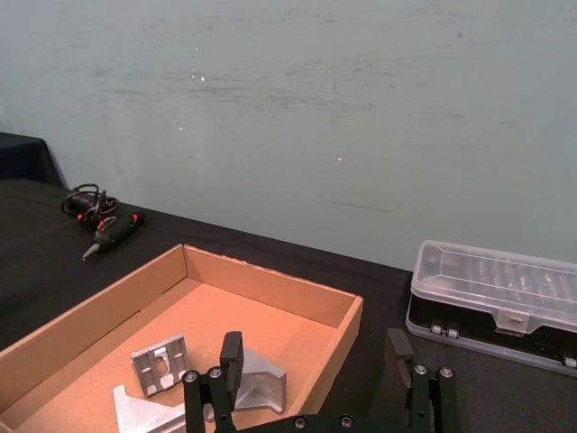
**Out of the box @ 271,287 and pixel 63,279, which one is the farther away?**
Looks like pixel 63,279.

**Depth check: is pixel 465,359 in front of pixel 322,141 from the camera's point of view? Reply YES or NO.**
YES.

**Need depth of pixel 219,100 from the camera. (Unit: millimeters) No need to be exact.**
Pixel 219,100 sits about 772 millimeters away.

**Please report the distance between the lens and pixel 275,310. (Unit: millimeters) No need to be exact.**
Depth: 340 millimeters.

**how far away is pixel 109,414 from the camera in this shot
(Unit: millimeters) No need to be exact.**
Depth: 241 millimeters.

**Between the box @ 271,287 and pixel 322,141, how far is it, in millimeters? No need to be exact.**
Somewhere around 421 millimeters.

